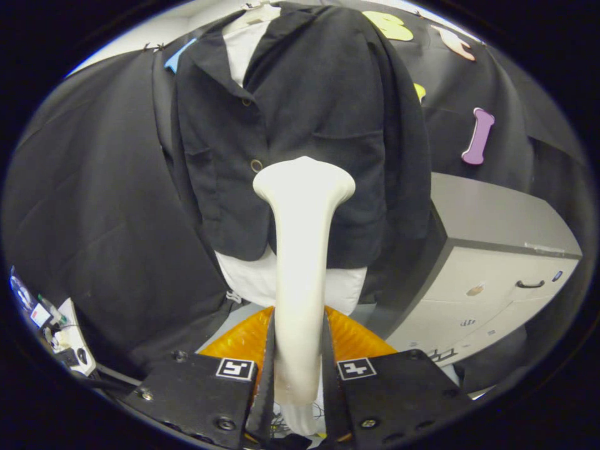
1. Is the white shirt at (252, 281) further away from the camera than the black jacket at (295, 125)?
yes
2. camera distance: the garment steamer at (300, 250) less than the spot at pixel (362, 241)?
yes
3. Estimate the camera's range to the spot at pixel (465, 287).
about 8.9 inches
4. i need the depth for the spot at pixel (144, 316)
about 30.6 inches
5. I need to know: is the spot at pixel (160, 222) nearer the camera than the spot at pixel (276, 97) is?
no
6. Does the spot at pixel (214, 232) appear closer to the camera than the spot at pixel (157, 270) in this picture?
yes
